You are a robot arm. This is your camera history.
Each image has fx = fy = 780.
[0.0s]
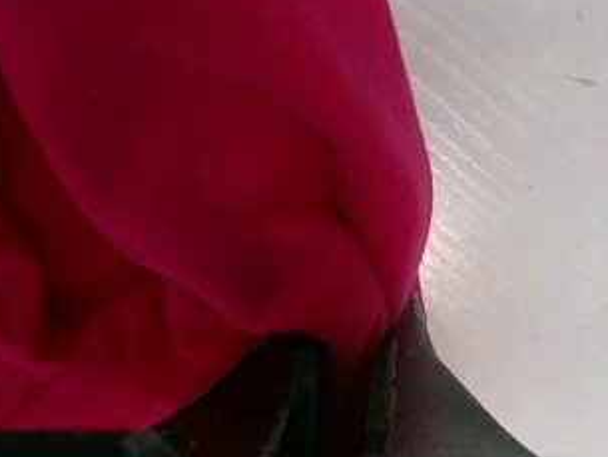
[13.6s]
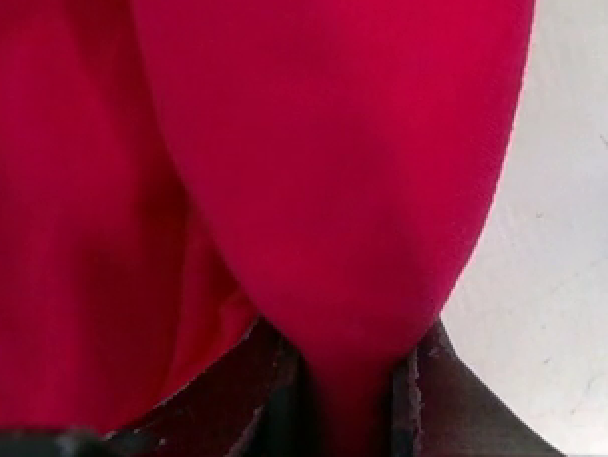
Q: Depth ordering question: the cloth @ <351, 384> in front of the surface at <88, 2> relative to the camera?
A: yes
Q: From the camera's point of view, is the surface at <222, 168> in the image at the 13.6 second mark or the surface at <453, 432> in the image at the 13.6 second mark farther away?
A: It's the surface at <222, 168> in the image at the 13.6 second mark.
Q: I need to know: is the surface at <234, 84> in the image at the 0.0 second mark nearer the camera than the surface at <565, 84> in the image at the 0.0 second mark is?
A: yes
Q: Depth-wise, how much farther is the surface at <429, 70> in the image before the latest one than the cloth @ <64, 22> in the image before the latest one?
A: 4.4 centimetres farther.
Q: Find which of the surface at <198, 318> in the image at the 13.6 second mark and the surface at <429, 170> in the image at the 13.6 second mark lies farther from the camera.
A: It would be the surface at <198, 318> in the image at the 13.6 second mark.
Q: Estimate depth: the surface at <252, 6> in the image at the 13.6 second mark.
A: The camera is 11.0 centimetres from the surface at <252, 6> in the image at the 13.6 second mark.
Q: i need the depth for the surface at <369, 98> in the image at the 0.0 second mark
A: That's 11.3 centimetres.
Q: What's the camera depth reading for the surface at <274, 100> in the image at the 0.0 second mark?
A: Depth: 11.3 centimetres.
